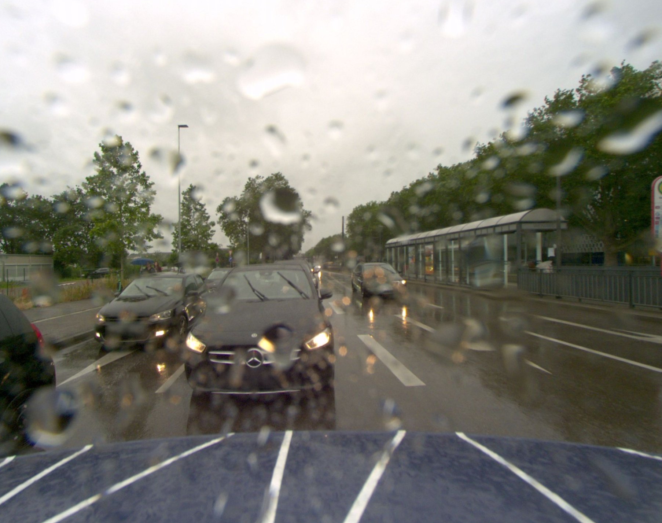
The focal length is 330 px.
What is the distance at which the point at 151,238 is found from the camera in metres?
19.1

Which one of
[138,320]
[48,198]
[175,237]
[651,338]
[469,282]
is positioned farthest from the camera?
[48,198]

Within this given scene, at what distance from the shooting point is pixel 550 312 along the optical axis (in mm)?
10428

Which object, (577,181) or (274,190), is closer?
(577,181)

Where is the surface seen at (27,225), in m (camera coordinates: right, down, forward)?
(-51.49, -6.05, 50.22)

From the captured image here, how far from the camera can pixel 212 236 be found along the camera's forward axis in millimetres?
30097

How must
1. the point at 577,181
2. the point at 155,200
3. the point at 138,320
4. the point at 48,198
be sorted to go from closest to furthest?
the point at 138,320
the point at 155,200
the point at 577,181
the point at 48,198

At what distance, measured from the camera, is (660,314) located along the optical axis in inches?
339

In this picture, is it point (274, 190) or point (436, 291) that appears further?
point (274, 190)

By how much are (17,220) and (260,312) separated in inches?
2837

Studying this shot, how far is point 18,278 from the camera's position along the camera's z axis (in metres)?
42.7

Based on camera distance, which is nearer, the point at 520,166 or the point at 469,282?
the point at 469,282

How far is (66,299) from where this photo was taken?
1216 centimetres

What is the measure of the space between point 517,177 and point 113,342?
3808cm

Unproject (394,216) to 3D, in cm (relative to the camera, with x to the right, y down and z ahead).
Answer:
(1214, -895, 6967)

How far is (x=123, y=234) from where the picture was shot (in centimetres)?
1836

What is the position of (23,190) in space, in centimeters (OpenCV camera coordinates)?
(-5679, -1310, 5467)

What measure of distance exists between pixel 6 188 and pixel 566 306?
74.9 metres

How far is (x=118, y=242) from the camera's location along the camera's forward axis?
1744 cm

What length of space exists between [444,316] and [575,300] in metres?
4.04

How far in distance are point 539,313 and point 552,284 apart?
1.11 metres

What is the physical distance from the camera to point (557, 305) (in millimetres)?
10936

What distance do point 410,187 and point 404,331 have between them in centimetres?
7031
